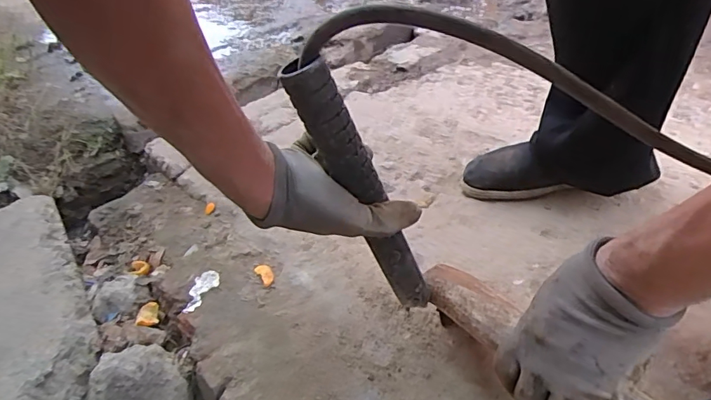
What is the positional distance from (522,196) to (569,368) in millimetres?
361

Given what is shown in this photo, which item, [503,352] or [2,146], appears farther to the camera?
[2,146]

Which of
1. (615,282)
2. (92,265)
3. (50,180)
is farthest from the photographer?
(50,180)

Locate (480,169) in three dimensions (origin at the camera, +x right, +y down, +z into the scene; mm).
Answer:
(180, -44, 700)

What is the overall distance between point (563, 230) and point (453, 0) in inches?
47.34

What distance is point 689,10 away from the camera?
47.0 centimetres

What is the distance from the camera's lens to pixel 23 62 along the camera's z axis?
1459 millimetres

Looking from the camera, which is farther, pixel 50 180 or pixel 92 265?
pixel 50 180

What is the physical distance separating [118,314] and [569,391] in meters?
0.559

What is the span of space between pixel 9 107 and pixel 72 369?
950mm

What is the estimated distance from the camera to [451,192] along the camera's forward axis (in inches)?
28.66

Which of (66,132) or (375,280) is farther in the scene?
(66,132)

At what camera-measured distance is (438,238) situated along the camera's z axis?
647 millimetres

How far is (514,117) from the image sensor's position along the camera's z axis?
0.868 metres

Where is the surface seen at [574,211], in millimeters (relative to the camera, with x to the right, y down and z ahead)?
(295, 16, 656)

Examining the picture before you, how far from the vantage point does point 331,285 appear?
0.612 m

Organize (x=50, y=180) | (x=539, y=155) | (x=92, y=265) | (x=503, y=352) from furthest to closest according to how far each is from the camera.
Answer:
1. (x=50, y=180)
2. (x=92, y=265)
3. (x=539, y=155)
4. (x=503, y=352)

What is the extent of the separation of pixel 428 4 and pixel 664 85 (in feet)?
3.972

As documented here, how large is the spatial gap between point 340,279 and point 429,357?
6.18 inches

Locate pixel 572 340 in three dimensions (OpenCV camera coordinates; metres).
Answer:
(0.164, 0.106, 0.366)

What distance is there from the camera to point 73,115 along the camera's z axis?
3.855ft

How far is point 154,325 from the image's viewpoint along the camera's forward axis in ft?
2.084

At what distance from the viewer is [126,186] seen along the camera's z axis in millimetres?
1137
